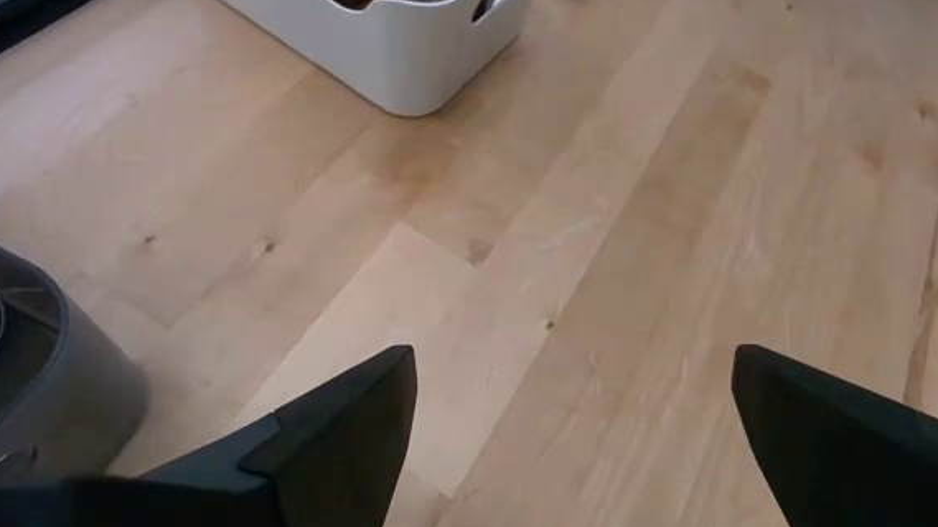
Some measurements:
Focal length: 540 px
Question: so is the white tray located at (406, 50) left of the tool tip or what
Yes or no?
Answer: Yes.

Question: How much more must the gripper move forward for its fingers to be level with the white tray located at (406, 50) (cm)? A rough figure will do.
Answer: Something like 18 cm.

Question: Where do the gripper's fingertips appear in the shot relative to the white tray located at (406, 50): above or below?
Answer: The gripper's fingertips appear below the white tray located at (406, 50) in the shot.

